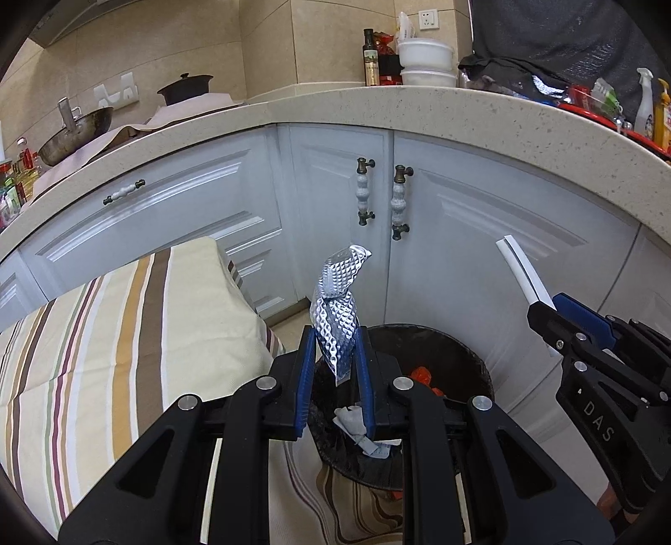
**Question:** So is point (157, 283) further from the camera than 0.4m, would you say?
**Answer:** No

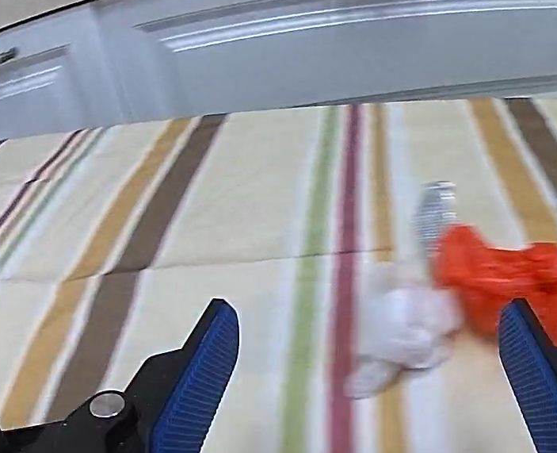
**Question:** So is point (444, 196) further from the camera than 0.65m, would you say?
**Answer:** No

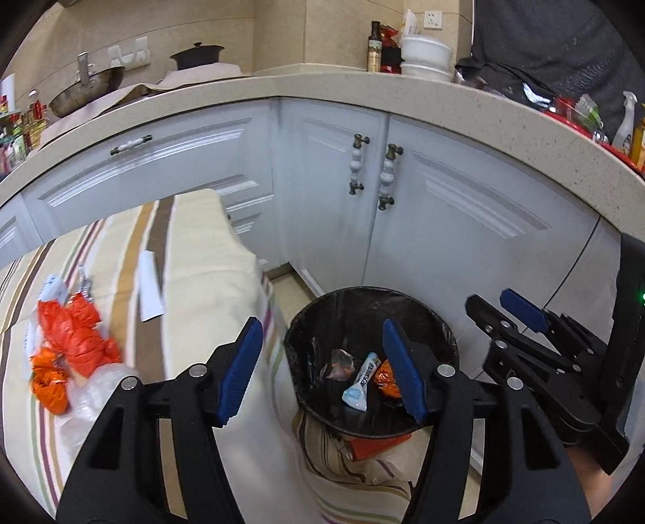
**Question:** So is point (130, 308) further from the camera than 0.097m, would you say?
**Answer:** Yes

